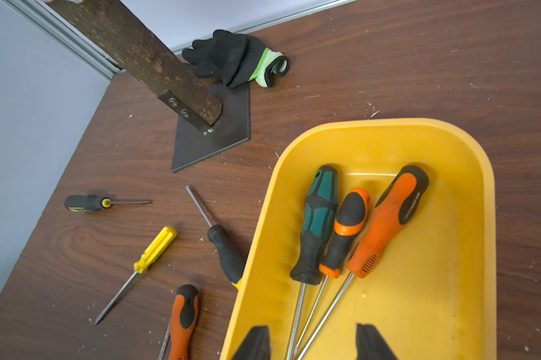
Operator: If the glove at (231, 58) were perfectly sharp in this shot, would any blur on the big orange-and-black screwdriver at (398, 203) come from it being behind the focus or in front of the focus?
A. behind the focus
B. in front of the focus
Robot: B
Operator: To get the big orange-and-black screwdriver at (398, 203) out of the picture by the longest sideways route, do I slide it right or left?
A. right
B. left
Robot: B
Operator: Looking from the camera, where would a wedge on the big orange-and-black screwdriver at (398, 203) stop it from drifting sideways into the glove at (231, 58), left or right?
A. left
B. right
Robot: A
